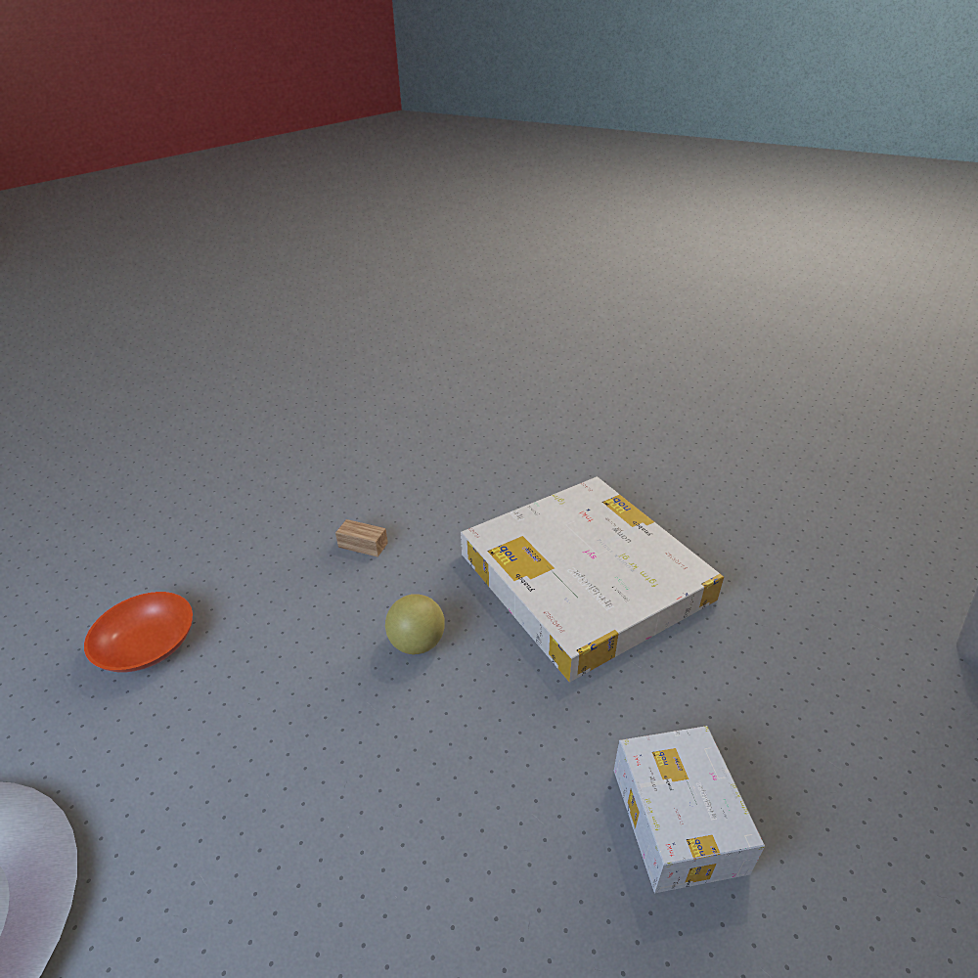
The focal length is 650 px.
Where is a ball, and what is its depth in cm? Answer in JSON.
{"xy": [415, 624], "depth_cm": 61.2}
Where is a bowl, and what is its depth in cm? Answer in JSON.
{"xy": [139, 632], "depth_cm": 67.1}
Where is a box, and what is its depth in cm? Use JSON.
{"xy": [588, 574], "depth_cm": 67.9}
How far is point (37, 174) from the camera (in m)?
2.32
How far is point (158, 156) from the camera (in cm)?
263.2
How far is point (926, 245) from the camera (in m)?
1.60
